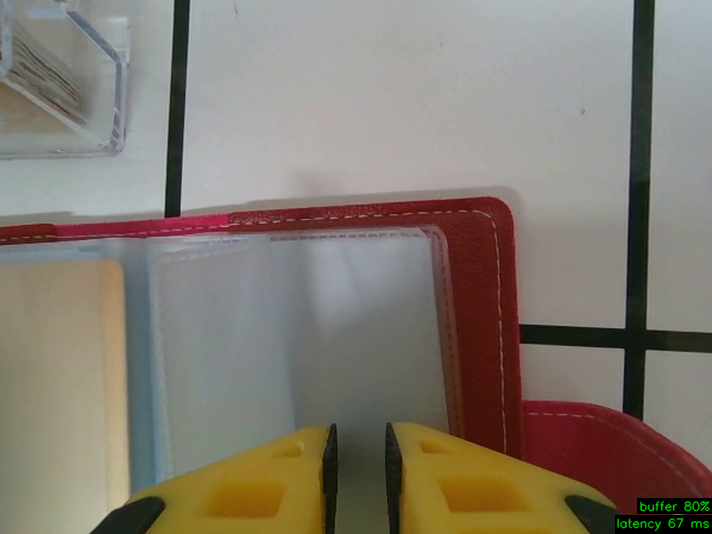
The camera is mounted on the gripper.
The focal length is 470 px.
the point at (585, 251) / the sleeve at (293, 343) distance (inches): 2.4
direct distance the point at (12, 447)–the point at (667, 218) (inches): 5.6
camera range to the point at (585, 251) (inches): 3.7
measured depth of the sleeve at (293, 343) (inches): 3.7
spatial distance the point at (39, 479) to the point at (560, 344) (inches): 4.3
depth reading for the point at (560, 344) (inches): 3.7
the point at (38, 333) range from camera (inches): 3.7
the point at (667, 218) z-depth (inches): 3.7
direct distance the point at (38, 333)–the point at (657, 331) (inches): 4.9
